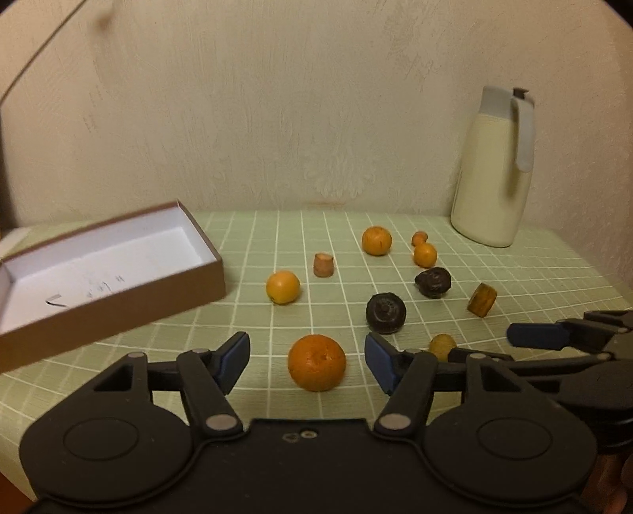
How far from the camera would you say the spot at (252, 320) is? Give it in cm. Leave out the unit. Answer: 27.7
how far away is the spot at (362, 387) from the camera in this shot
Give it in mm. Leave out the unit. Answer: 219
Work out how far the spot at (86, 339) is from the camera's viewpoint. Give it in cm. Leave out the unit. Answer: 22.0
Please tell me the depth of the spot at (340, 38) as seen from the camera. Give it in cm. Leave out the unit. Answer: 37.3
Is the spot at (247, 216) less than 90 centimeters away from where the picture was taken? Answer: yes
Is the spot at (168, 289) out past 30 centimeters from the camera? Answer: no
